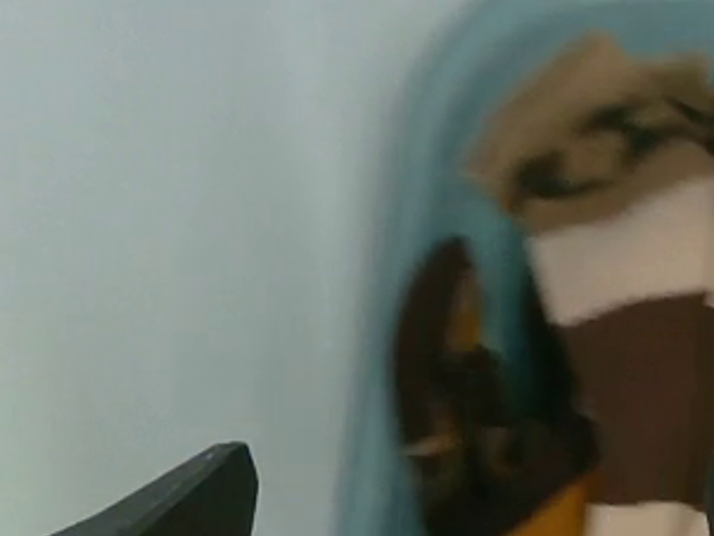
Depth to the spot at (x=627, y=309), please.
0.28 metres.
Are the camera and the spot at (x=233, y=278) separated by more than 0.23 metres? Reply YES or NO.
YES.
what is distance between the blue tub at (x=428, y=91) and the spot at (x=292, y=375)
0.13 metres.
